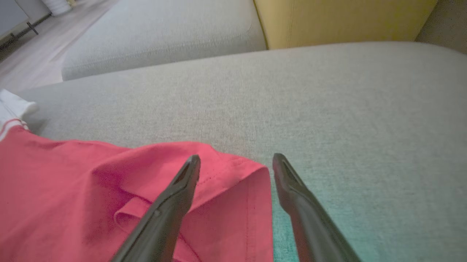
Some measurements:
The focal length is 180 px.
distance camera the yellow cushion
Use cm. 35.8 cm
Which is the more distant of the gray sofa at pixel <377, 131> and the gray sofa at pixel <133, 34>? the gray sofa at pixel <133, 34>
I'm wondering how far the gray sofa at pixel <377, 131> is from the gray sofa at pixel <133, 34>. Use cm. 54.6 cm
